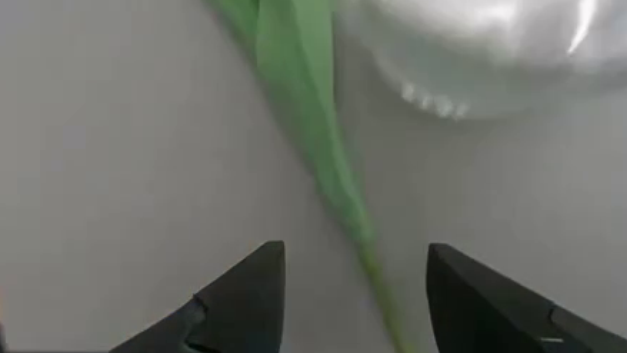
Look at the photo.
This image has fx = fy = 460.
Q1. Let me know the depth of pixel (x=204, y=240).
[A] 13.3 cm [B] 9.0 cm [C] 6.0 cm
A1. [A] 13.3 cm

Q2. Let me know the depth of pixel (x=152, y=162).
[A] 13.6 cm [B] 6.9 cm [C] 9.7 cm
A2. [A] 13.6 cm

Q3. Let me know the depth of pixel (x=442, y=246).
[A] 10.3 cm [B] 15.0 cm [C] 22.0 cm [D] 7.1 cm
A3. [A] 10.3 cm

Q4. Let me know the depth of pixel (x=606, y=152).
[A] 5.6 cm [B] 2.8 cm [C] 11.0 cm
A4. [C] 11.0 cm

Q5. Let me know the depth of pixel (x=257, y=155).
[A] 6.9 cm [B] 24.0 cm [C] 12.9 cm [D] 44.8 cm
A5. [C] 12.9 cm

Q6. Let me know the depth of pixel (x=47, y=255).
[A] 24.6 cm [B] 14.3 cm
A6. [B] 14.3 cm

